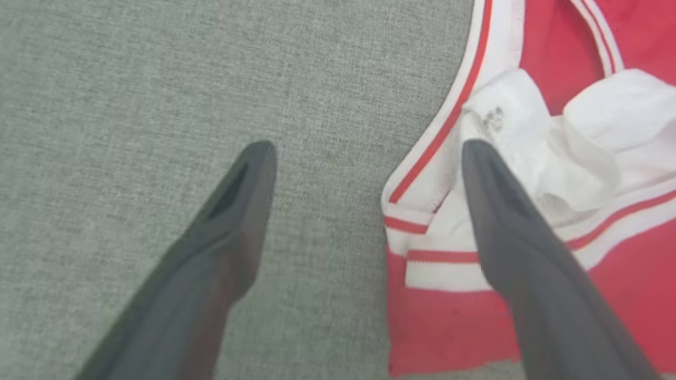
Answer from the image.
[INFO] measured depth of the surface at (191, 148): 0.175 m.
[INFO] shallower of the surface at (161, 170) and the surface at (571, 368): The surface at (571, 368).
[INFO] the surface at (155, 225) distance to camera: 0.169 m.
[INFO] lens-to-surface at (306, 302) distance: 0.170 m.
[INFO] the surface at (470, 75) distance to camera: 0.191 m.
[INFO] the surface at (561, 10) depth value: 0.202 m.
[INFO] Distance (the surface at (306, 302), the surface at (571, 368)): 0.116 m.
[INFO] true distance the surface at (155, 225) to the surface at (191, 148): 0.029 m.
